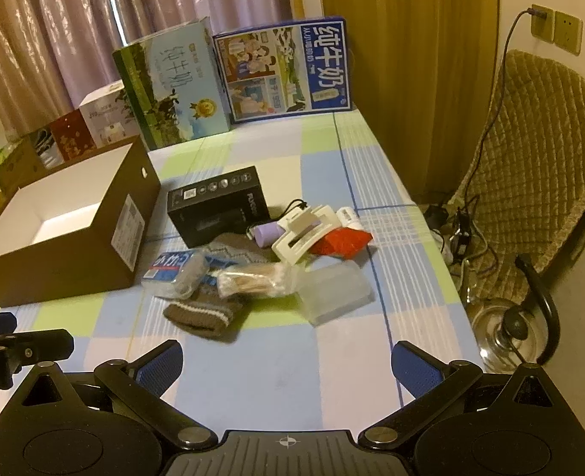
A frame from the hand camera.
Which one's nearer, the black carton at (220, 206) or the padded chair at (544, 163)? The black carton, by the look of it.
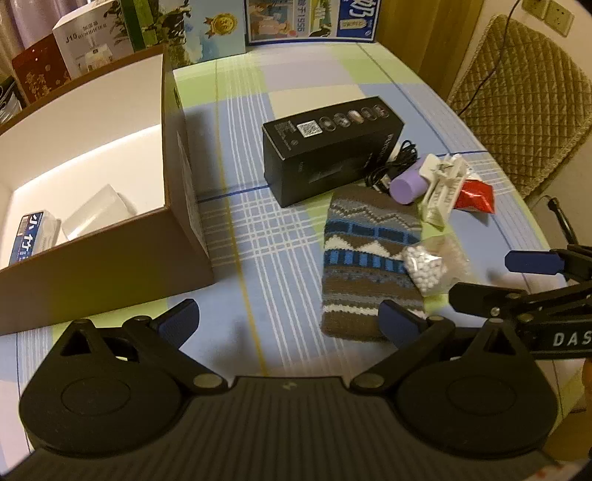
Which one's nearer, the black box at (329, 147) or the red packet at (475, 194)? The black box, by the look of it.
